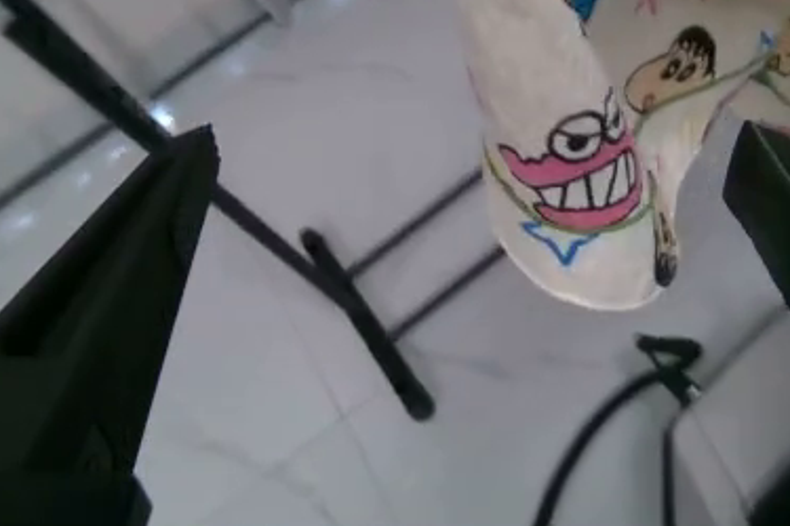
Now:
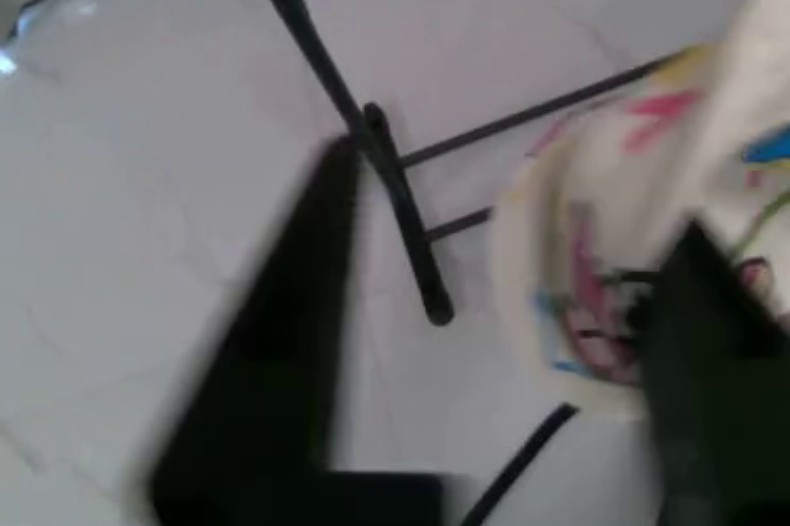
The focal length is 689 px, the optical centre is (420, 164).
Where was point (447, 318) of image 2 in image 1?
[428, 411]
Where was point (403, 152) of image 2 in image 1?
[347, 264]
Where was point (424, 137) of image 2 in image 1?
[364, 242]
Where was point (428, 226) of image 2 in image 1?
[388, 327]
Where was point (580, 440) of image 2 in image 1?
[587, 490]
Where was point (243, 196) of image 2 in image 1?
[208, 353]
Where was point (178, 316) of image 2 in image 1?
[171, 492]
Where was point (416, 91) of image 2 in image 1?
[344, 205]
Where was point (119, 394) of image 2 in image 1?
out of view
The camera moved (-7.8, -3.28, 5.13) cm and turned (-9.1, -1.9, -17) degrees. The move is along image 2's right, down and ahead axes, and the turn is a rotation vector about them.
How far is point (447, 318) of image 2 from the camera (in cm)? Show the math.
Same point in image 1: (428, 411)
Lens distortion: small
Without the rotation = (428, 411) rotated by (9.1, 1.9, 17) degrees = (396, 290)
Disparity in x = 396 - 447 = -51 px
Pixels from centre = 396 - 420 = -24 px
Depth = (focal length · move right - pixels from centre · move ahead) / disparity = (689 · (-7.8) - (-24) · 5.13) / (-51) = (-5374.2 - (-123.12)) / (-51) = -5251.08 / (-51) = 103.0 cm
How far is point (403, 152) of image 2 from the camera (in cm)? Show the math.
Same point in image 1: (347, 264)
Lens distortion: small
Without the rotation = (347, 264) rotated by (9.1, 1.9, 17) degrees = (361, 133)
Disparity in x = 361 - 403 = -42 px
Pixels from centre = 361 - 420 = -59 px
Depth = (focal length · move right - pixels from centre · move ahead) / disparity = (689 · (-7.8) - (-59) · 5.13) / (-42) = (-5374.2 - (-302.67)) / (-42) = -5071.53 / (-42) = 120.8 cm
